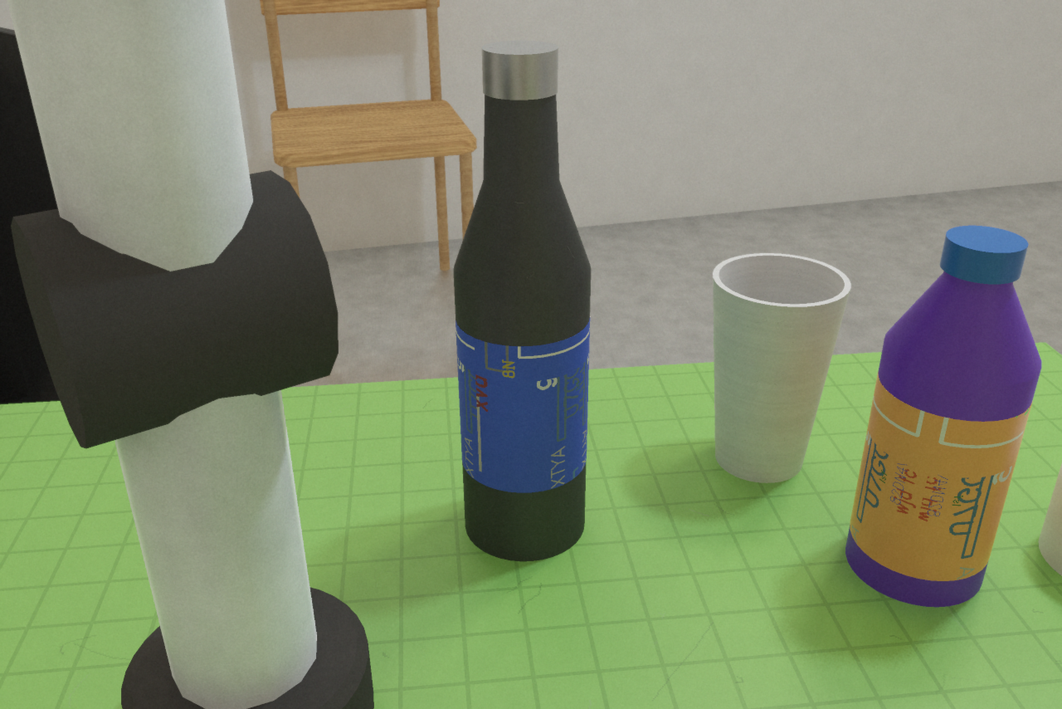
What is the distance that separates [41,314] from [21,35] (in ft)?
0.25

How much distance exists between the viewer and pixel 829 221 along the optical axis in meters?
2.97

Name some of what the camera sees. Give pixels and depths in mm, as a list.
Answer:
- bottle (946, 426): 389 mm

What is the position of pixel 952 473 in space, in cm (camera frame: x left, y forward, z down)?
(-17.3, 39.7, 4.9)

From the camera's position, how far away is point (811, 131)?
298.9cm

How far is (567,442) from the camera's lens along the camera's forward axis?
43.6 centimetres

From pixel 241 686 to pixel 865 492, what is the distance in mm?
274

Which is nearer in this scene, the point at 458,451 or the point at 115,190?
the point at 115,190

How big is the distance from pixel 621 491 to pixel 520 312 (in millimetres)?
151

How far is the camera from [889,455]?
41.2 centimetres

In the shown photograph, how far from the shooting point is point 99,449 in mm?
546

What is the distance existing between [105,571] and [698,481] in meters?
0.30

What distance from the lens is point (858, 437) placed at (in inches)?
21.74

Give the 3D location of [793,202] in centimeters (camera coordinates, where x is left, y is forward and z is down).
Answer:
(-84.0, 308.8, -48.7)

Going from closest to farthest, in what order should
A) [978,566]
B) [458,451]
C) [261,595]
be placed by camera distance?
[261,595] < [978,566] < [458,451]

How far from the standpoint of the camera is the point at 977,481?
398 millimetres

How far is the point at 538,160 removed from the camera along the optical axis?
38.4cm

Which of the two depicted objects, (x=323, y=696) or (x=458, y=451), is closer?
(x=323, y=696)
